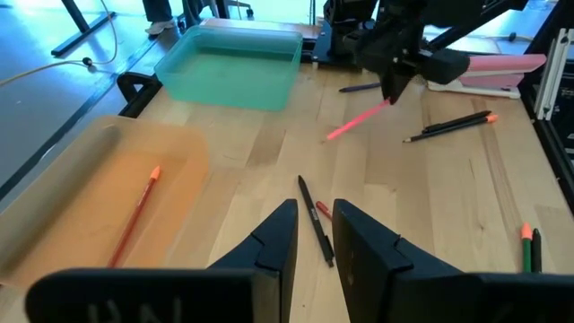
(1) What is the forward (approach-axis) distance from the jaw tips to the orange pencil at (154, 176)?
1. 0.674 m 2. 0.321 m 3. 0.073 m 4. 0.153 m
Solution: 2.
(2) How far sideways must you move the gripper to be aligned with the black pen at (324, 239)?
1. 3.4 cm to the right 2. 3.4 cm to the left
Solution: 1.
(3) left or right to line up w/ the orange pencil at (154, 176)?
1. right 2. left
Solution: 2.
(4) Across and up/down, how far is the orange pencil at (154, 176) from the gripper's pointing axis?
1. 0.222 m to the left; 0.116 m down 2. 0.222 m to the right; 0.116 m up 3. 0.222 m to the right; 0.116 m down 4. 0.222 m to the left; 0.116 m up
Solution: 1.
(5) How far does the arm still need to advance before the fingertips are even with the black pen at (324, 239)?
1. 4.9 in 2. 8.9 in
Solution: 2.
